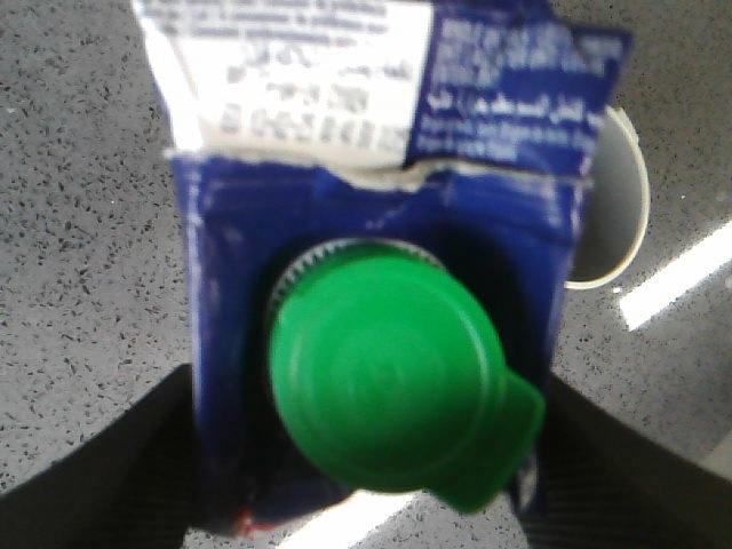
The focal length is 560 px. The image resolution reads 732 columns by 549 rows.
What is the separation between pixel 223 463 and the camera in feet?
0.294

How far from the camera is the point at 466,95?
0.083m

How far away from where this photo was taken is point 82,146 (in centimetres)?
24.8

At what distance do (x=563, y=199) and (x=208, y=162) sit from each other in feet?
0.172

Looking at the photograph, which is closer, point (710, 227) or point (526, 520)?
point (526, 520)

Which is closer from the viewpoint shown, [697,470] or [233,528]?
[697,470]

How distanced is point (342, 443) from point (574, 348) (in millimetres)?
301

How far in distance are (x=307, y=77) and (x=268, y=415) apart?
0.053 m

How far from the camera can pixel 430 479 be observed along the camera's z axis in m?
0.075

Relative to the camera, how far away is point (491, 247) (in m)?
0.090

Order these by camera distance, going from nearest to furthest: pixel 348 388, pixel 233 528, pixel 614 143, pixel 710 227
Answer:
pixel 348 388
pixel 233 528
pixel 614 143
pixel 710 227

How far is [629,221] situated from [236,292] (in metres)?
0.210

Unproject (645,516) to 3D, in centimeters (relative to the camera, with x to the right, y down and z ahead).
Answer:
(3.4, 3.3, 6.9)

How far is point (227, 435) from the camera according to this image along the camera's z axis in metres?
0.088

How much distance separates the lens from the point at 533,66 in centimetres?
8.1

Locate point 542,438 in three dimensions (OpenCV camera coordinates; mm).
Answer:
(29, 31, 94)

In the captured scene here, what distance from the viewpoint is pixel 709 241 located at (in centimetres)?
39.0

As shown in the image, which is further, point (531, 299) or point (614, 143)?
point (614, 143)

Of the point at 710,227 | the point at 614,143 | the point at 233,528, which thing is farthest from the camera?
the point at 710,227

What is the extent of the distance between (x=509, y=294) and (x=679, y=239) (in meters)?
0.346

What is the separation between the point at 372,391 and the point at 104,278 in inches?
8.25

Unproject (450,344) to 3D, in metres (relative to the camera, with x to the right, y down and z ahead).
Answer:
(0.011, 0.012, 0.073)

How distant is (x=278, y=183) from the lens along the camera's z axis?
0.081 m
